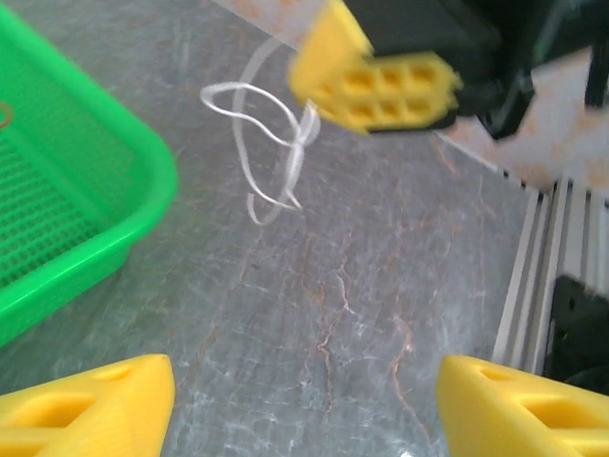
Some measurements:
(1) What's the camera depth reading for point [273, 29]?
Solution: approximately 70.2 centimetres
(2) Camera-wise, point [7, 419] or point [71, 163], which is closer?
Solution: point [7, 419]
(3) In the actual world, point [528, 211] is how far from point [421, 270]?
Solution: approximately 22.6 centimetres
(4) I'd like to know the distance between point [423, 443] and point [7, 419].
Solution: approximately 31.1 centimetres
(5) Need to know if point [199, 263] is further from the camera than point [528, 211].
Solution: no
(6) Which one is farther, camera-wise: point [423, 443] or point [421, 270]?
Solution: point [421, 270]
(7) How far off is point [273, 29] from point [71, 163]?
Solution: approximately 49.5 centimetres
